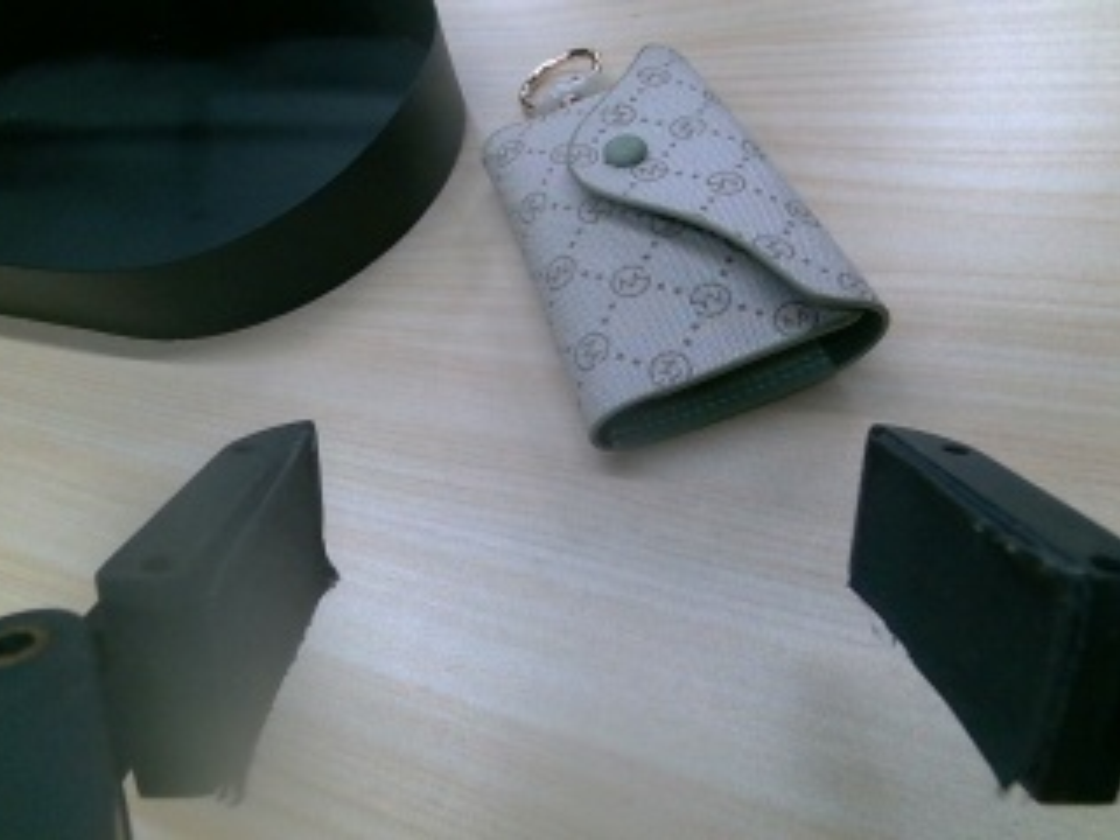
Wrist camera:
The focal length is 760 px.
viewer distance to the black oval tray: 0.205 m
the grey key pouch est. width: 0.060 m
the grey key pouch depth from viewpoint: 0.168 m
